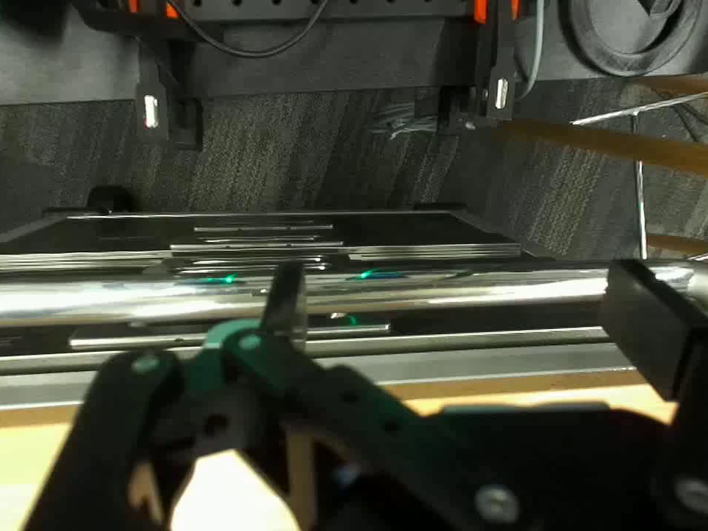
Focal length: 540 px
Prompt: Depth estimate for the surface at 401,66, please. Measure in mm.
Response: 407 millimeters

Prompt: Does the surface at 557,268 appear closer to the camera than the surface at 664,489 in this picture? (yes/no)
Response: no

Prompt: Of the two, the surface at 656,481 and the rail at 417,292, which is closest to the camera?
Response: the surface at 656,481

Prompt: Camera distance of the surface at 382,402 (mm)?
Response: 86 millimeters

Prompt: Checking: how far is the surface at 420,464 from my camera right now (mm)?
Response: 73 millimeters

